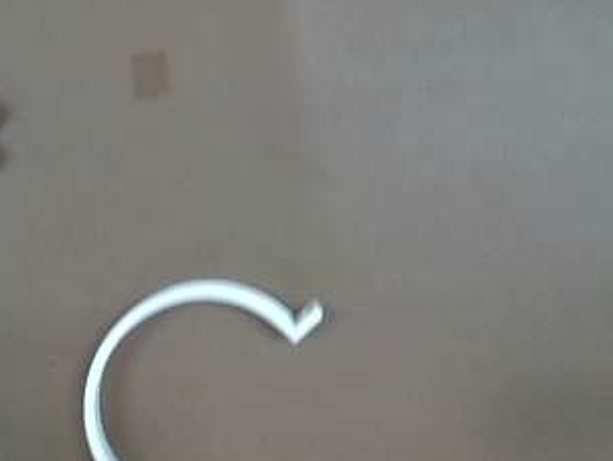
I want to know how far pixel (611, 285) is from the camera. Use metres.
0.567 m
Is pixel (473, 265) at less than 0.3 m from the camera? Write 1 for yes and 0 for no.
0
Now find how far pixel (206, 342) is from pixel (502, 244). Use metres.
0.215 m
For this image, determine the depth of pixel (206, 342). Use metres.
0.529 m
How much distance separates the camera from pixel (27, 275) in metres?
0.510 m
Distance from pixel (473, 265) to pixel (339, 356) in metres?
0.112 m
